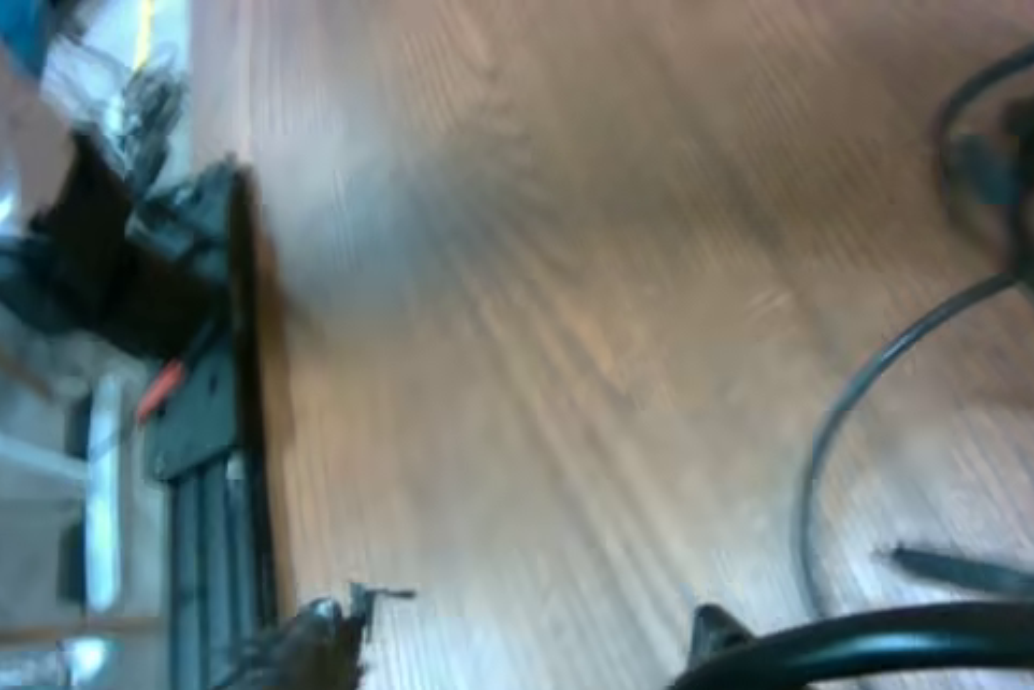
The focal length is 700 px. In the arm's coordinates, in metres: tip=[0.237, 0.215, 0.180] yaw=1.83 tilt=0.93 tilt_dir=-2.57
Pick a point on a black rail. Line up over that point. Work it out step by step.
Black rail: pixel (211, 579)
Going straight down, the gripper lands at: (731, 682)
Error right in the image ≈ -0.254 m
Error up in the image ≈ 0.050 m
Image right, in the arm's axes = (cos(yaw), sin(yaw)) = (cos(1.83), sin(1.83)) = (-0.256, 0.967)
Image up, in the arm's axes = (-sin(yaw), cos(yaw)) = (-0.967, -0.256)
Move = error right · image right + error up · image up = -0.254 · (-0.256, 0.967) + 0.050 · (-0.967, -0.256) = (0.017, -0.258) m
New position = tip + move = (0.237, 0.215) + (0.017, -0.258) = (0.254, -0.043) m
Distance to move = √(0.017² + (-0.258)²) = 0.259 m
Lined up before moving (within 0.02 m)? 0.259 ≥ 0.02, so no
